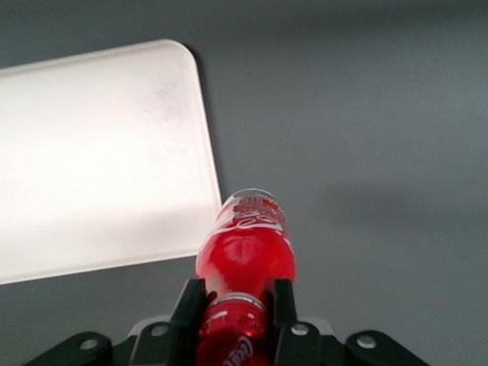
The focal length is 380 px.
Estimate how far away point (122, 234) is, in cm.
49.2
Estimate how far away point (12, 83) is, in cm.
46.8
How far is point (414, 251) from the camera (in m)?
0.495
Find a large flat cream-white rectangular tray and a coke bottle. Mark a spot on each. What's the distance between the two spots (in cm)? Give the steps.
Large flat cream-white rectangular tray: pixel (65, 159), depth ≈ 48.0 cm
Coke bottle: pixel (240, 313), depth ≈ 13.0 cm
Offset across the image ≈ 24.5 cm
Depth offset = 48.0 − 13.0 = 35.0 cm
Distance = √(offset across the image² + depth offset²) = √(24.5² + 35.0²) = 42.7 cm
